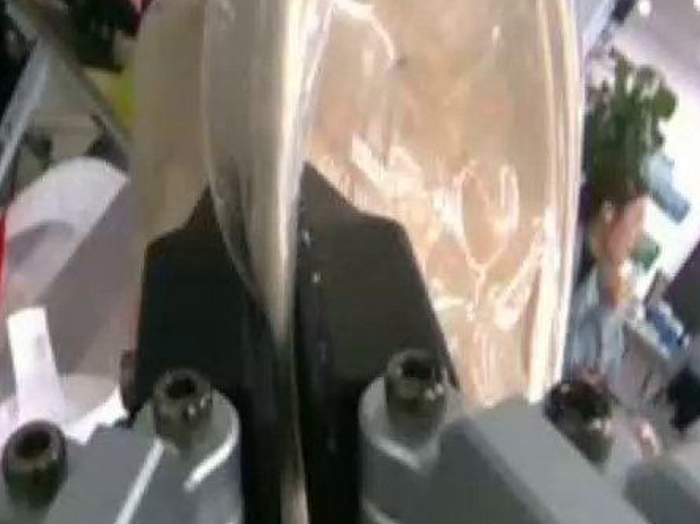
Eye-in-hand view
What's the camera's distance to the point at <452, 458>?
Looks like 95 mm.

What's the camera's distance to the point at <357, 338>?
Looks like 112 mm.

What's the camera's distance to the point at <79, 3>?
Looks like 1301 mm.

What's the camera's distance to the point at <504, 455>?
Looks like 88 mm.

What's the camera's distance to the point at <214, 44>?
Looks like 130 mm.

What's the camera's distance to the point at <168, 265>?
Looks like 125 mm.

